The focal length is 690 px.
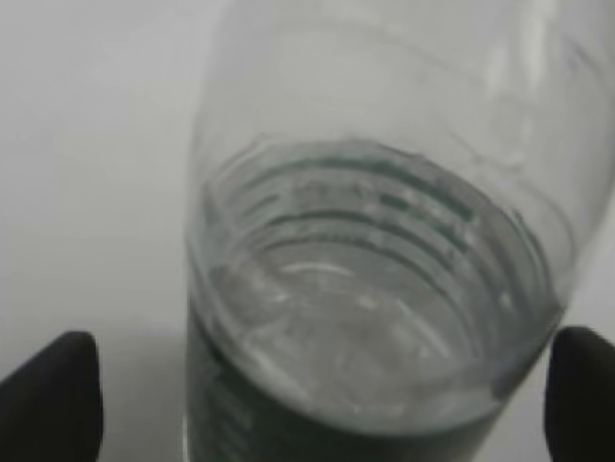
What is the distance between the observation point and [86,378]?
11.4cm

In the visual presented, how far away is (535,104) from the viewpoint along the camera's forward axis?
11.22 inches

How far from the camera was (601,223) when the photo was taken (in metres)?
0.238

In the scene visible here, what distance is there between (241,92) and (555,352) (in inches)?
7.15

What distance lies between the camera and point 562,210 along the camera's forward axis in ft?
0.793

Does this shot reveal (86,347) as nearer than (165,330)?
Yes

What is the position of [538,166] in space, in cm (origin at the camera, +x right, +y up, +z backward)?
(8.6, 2.4, -25.7)

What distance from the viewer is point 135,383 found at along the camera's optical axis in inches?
7.07

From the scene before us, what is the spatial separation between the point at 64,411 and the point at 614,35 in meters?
0.313

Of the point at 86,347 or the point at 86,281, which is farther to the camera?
the point at 86,281

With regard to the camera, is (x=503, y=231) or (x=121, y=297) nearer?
(x=121, y=297)

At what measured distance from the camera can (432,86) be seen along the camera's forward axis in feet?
0.939

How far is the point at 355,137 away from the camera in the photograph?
257 mm

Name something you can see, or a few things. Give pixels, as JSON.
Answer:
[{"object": "bottle", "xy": [408, 213]}]

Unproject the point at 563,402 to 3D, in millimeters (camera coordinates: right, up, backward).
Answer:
(41, -27, -115)

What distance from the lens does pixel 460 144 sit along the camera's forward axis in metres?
0.262

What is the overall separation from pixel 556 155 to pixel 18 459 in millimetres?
223

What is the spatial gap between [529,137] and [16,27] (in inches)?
8.35
